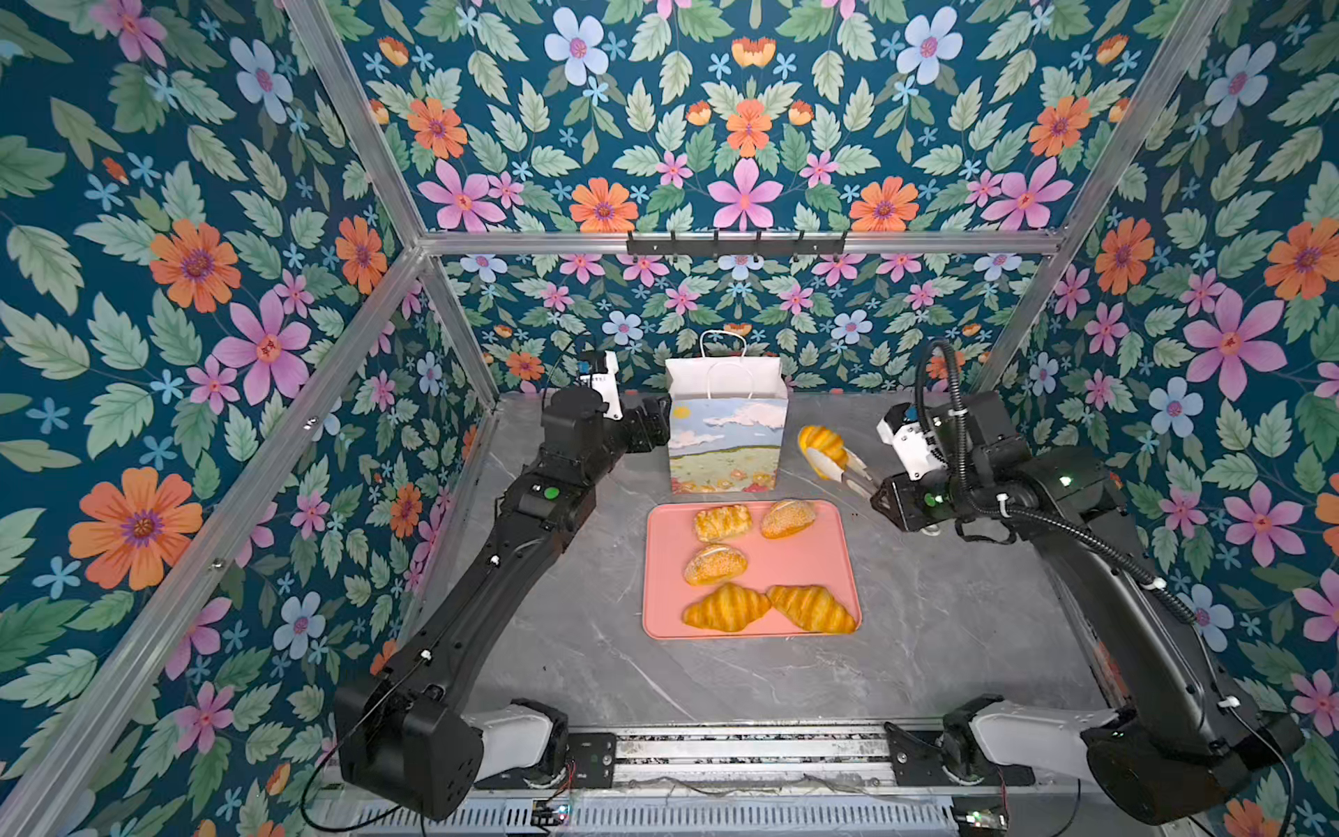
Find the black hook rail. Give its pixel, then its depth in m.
(716, 245), 0.922 m
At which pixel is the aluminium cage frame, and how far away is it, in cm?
(146, 646), 48.5 cm
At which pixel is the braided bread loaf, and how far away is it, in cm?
(713, 524), 96.3 cm
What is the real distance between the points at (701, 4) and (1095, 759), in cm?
96.7
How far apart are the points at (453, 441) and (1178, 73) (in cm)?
140.7
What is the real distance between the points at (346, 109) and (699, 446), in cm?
75.6
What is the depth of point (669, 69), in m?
0.742
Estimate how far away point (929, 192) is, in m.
0.890
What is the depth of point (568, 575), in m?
0.960
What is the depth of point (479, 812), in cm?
72.3
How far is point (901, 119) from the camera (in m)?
0.798
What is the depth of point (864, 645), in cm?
86.9
